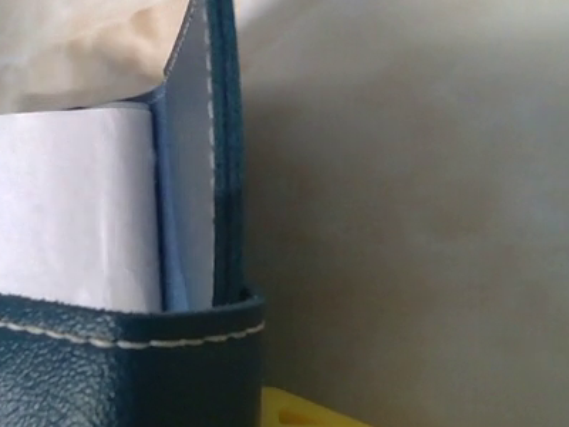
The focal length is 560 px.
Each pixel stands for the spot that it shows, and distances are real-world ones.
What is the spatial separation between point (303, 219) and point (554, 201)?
0.143ft

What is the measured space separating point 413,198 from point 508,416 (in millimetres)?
35

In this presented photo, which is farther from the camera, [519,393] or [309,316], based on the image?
[309,316]

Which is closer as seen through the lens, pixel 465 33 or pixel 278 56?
pixel 465 33

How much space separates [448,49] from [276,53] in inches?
1.42

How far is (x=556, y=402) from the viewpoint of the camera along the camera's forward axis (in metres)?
0.080

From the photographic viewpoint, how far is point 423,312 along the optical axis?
93mm

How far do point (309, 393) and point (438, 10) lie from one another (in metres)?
0.071

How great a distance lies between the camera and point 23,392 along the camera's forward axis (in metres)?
0.057

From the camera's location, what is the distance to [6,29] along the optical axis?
0.200 m

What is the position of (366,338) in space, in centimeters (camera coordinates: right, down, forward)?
(1.4, 2.2, 10.0)

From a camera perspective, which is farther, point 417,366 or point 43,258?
point 43,258

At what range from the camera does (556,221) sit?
0.080 meters

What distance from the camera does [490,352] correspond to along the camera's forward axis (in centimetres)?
8.6

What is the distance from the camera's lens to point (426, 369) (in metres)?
0.093

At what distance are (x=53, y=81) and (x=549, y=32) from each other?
0.148 m

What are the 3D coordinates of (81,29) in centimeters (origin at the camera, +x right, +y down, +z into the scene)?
(-6.1, -5.6, 16.3)

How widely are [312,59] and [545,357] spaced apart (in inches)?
2.50

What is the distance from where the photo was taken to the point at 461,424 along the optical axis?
8.9cm

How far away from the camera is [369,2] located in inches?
3.87

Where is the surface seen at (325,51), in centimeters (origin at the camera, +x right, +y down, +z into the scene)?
(0.7, -3.0, 10.5)
